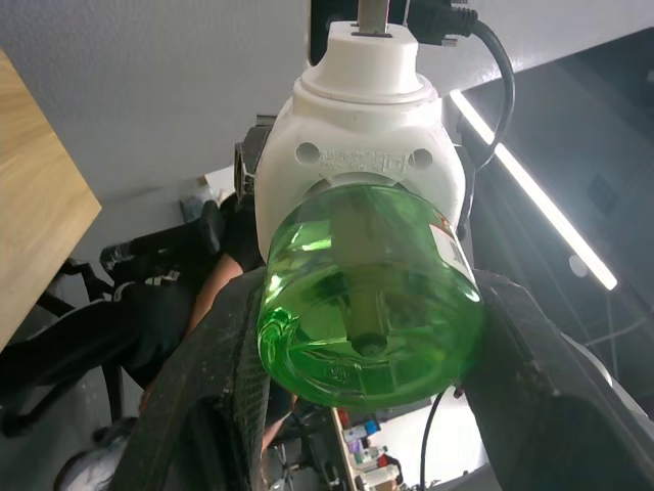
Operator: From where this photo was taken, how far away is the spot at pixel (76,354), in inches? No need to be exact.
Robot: 33 inches
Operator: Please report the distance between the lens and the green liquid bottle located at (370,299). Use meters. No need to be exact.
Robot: 0.07 meters
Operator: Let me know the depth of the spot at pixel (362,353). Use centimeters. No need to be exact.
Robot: 7 centimeters
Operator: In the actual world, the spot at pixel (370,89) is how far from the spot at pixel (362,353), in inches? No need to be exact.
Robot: 2 inches
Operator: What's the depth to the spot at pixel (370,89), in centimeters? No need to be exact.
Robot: 9 centimeters
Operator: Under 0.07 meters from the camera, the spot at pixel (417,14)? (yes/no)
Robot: No
